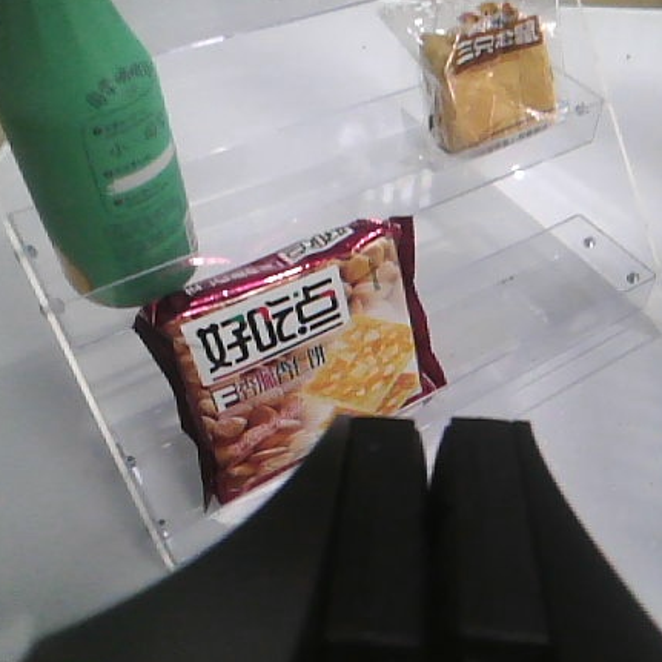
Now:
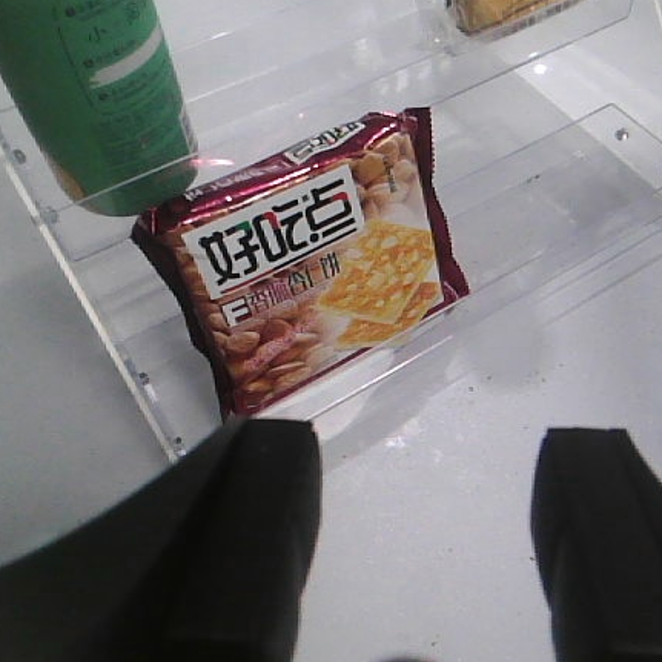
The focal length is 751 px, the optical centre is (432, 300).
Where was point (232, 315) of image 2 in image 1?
[222, 401]
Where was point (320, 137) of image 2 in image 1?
[312, 240]
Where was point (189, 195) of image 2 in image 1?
[189, 290]
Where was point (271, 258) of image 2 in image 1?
[261, 349]
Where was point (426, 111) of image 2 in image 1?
[409, 219]
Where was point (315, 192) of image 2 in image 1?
[305, 289]
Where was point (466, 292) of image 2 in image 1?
[443, 383]
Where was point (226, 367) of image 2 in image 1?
[212, 451]
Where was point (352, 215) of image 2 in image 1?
[338, 311]
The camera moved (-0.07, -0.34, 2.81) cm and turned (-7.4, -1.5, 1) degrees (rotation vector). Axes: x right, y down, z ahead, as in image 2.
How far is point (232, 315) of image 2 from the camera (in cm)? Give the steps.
In image 1: (222, 401)
Lens distortion: small
Corrected for the turn = (222, 401) rotated by (7.4, 1.5, -1) degrees = (246, 306)
Disparity in x = 246 - 232 = 14 px
Pixels from centre = 246 - 432 = -186 px
Depth = (focal length × move right - pixels from centre × move ahead) / disparity = (751 × (-0.07) - (-186) × 2.81) / 14 = (-52.57 - (-522.66)) / 14 = 470.09 / 14 = 33.6 cm
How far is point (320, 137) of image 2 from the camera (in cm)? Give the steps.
In image 1: (312, 240)
Lens distortion: small
Corrected for the turn = (312, 240) rotated by (7.4, 1.5, -1) degrees = (328, 143)
Disparity in x = 328 - 320 = 8 px, too small to triangulate
Depth ≈ 35.5 cm
